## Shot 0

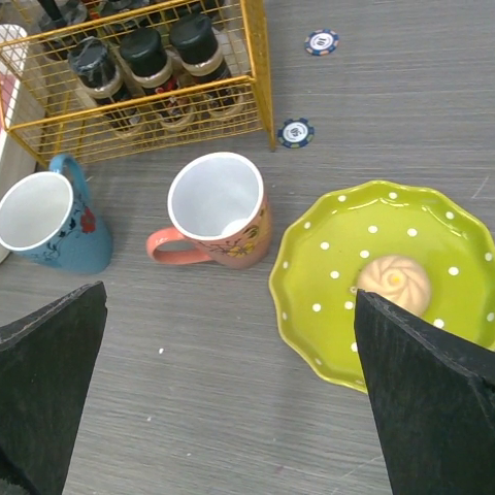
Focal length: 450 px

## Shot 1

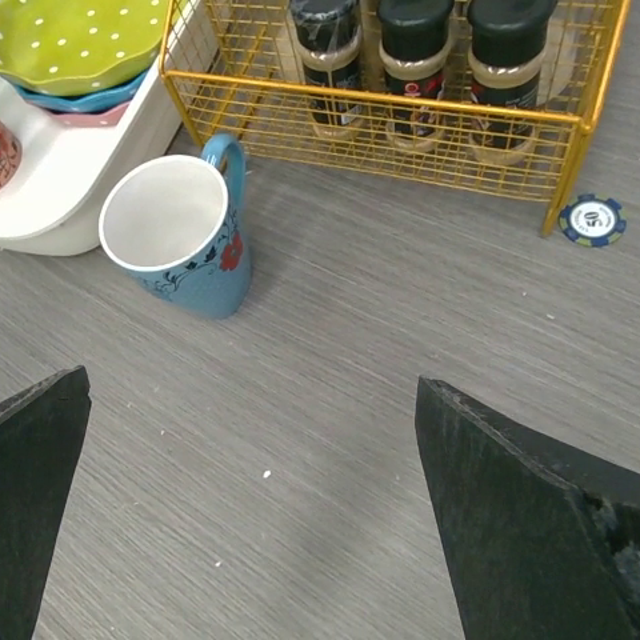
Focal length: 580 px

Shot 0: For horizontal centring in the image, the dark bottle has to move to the right.
